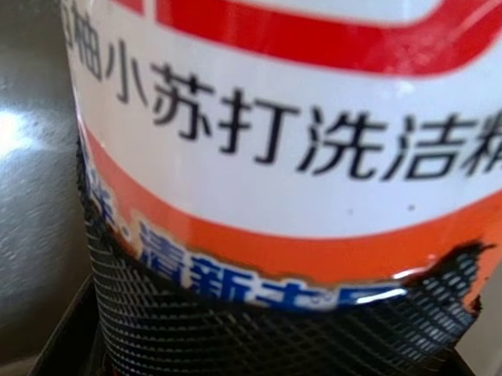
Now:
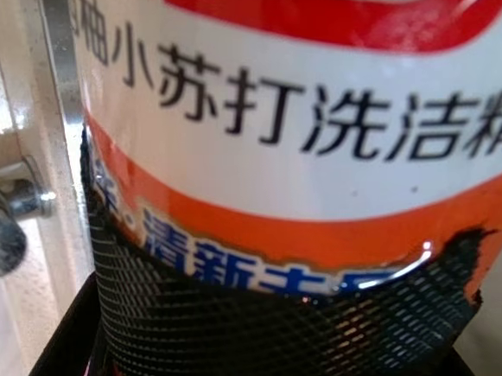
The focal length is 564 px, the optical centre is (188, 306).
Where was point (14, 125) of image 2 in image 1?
out of view
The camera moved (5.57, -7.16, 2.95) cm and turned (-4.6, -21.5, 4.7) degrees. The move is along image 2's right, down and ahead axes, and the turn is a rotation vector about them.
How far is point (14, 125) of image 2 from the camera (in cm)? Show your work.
Same point in image 1: out of view, so can't triangulate
Depth by eye: about 46.7 cm
